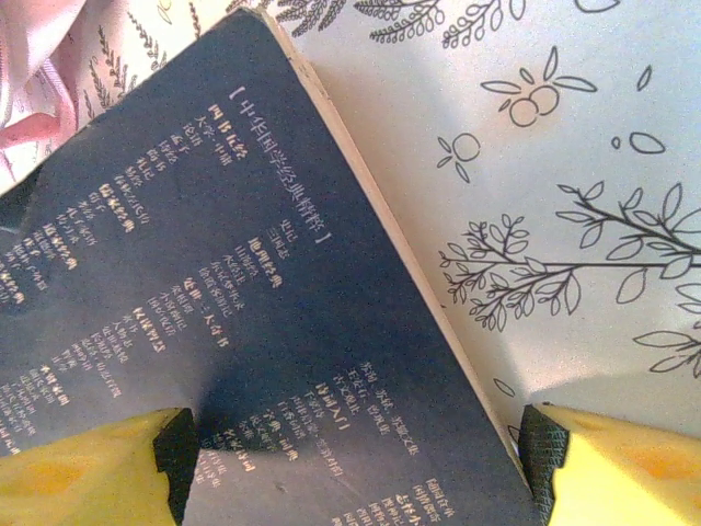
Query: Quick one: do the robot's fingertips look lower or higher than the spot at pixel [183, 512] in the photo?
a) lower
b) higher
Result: b
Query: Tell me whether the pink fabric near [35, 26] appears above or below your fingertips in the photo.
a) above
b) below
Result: a
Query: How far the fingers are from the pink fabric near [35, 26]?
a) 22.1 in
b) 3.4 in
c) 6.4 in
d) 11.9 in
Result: c
